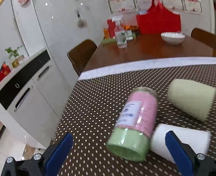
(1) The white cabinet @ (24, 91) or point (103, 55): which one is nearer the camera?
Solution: Point (103, 55) is the nearer one.
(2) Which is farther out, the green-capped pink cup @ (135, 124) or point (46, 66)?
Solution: Point (46, 66) is the more distant one.
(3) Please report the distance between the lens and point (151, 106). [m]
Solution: Roughly 0.194 m.
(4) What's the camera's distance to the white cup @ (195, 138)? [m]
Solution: That's 0.111 m.
